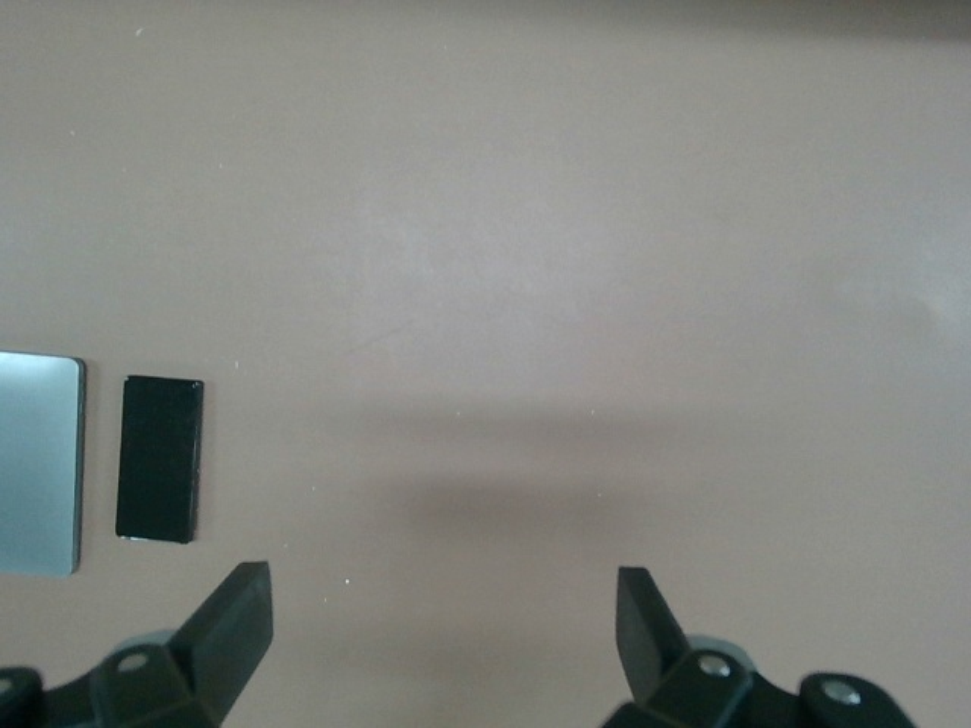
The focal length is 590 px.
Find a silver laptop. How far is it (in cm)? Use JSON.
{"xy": [41, 387], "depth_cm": 54.9}
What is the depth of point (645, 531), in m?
0.565
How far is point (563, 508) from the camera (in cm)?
56.4
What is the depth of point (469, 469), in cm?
56.1
